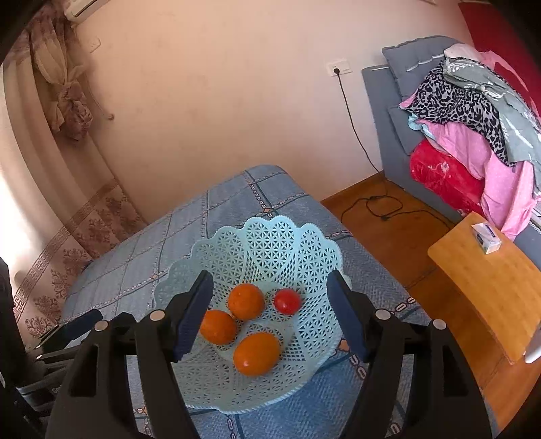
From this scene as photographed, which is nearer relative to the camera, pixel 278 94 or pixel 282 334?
pixel 282 334

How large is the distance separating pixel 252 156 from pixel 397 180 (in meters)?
1.057

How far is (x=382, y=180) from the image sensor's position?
1.458m

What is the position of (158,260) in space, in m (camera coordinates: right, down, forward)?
(-0.232, 0.083, 0.389)

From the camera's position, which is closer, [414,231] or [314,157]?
[414,231]

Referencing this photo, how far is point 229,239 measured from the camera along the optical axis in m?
0.267

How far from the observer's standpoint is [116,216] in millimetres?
1027

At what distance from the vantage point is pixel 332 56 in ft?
3.087

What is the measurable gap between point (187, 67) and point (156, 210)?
89.6 centimetres

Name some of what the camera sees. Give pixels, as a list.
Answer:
- wooden board [487,287]
- small box [487,238]

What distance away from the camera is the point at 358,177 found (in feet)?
4.657

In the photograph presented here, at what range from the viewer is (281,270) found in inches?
9.35

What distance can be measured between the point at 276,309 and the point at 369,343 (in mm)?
140

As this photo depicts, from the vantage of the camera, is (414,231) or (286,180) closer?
(286,180)

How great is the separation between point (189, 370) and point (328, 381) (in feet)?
0.419

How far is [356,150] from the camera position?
1306 mm

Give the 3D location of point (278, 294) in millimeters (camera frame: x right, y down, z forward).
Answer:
(10, 71, 193)

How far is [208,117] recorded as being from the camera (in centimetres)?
101.3
